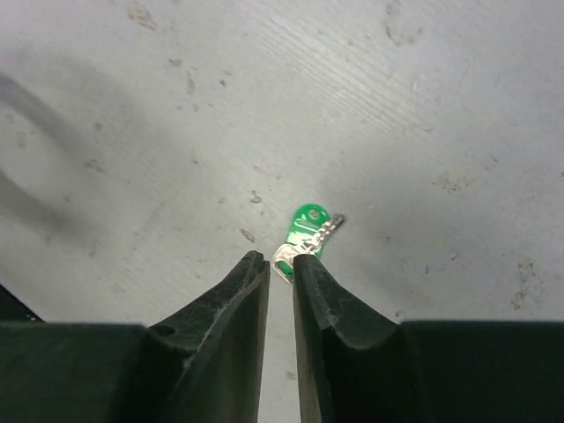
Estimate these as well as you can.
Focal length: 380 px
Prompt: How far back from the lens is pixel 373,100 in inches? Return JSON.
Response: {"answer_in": 8.2}

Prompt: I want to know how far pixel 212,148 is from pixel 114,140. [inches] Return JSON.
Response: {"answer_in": 2.7}

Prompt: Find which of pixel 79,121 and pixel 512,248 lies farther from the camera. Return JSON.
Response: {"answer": "pixel 79,121"}

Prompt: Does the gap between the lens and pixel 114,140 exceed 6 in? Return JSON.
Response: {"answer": true}

